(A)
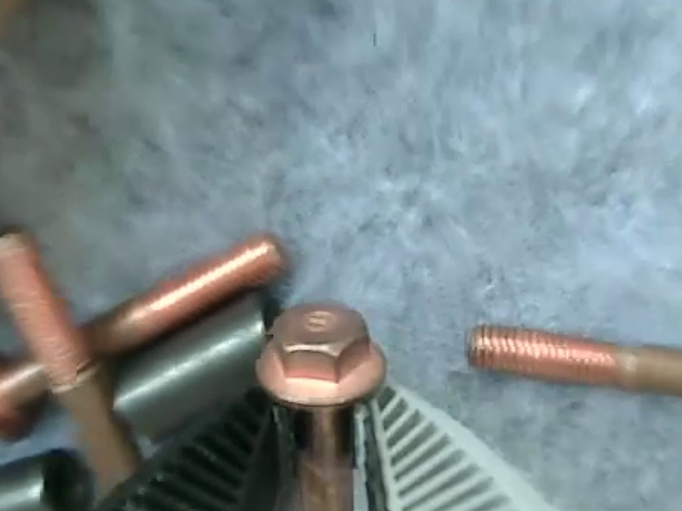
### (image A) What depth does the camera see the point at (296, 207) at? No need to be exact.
133 millimeters

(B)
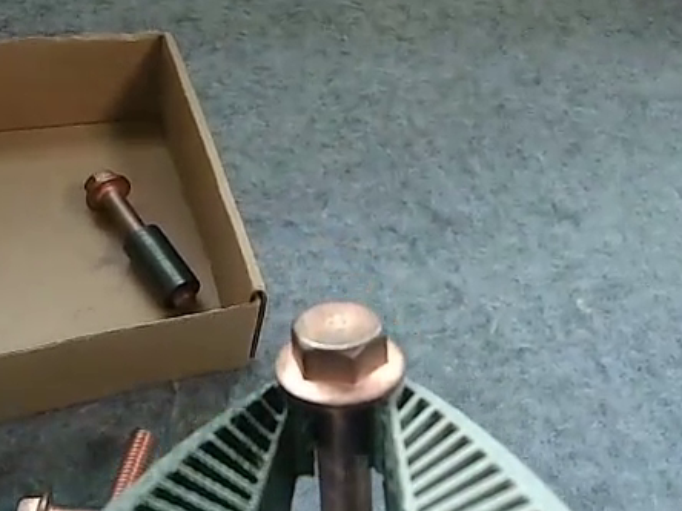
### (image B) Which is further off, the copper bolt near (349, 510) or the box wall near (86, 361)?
the box wall

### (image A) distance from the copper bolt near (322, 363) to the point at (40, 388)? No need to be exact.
64 millimeters

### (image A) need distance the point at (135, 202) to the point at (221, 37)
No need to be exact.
35 millimeters

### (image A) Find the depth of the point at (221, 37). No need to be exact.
124 millimeters

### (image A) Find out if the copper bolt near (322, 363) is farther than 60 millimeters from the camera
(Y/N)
Y

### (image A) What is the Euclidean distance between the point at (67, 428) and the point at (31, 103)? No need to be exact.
69 millimeters

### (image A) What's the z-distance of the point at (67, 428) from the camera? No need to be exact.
151 millimeters

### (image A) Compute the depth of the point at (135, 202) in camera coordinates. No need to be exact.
135 millimeters

